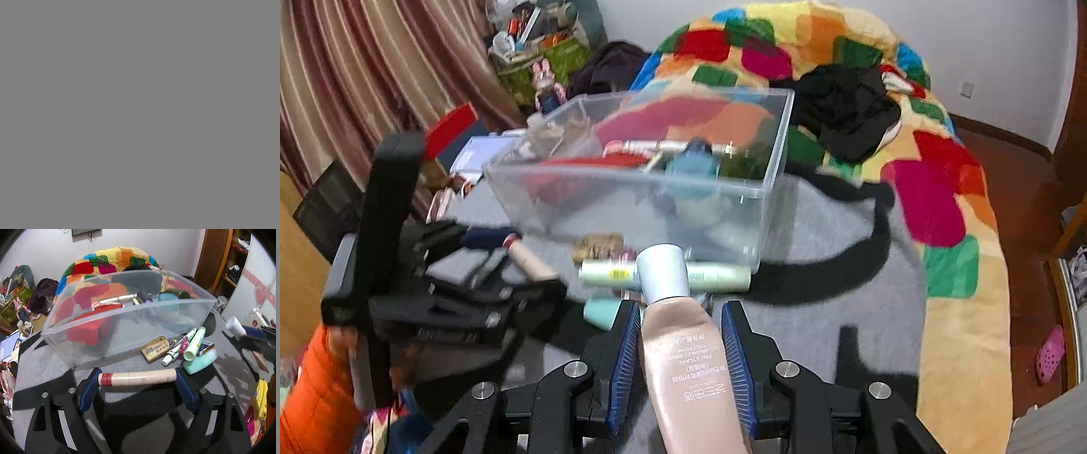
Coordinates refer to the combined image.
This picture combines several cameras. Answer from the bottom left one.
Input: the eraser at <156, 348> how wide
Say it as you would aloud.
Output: three centimetres
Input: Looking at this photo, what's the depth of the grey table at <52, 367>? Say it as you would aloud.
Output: thirteen centimetres
